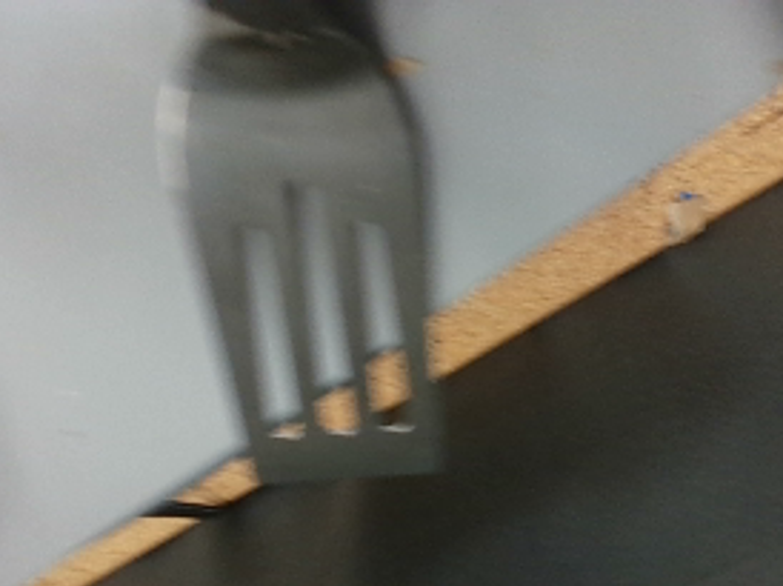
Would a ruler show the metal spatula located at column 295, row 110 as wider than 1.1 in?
Yes.
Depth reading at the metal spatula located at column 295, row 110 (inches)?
5.8
